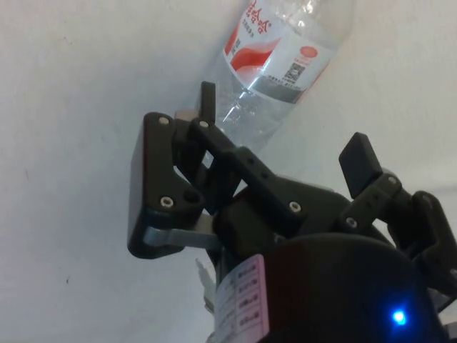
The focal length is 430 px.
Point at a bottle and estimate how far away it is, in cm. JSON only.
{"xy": [283, 43], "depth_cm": 27.8}
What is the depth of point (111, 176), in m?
0.416
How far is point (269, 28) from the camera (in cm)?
27.9
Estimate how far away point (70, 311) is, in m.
0.566
